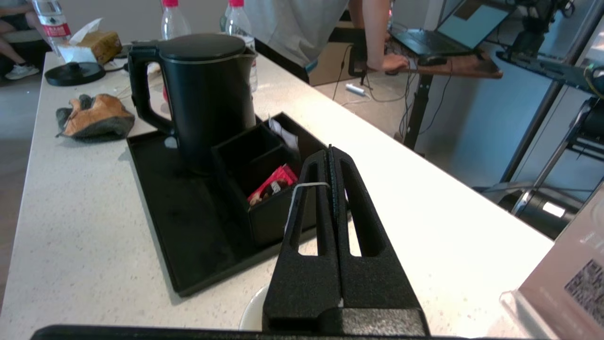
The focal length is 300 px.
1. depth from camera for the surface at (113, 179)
Relative to the camera, the surface at (113, 179) sits at a depth of 48.7 centimetres.
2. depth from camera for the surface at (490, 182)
Relative to the camera, the surface at (490, 182) sits at a depth of 148.6 centimetres.
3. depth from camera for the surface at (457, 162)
Relative to the camera, the surface at (457, 162) sits at a depth of 161.0 centimetres.
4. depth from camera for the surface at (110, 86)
Relative to the camera, the surface at (110, 86) sits at a depth of 78.2 centimetres.
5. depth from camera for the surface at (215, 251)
Relative to the camera, the surface at (215, 251) sits at a depth of 36.8 centimetres.
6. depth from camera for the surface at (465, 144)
Relative to the camera, the surface at (465, 144) sits at a depth of 154.2 centimetres.
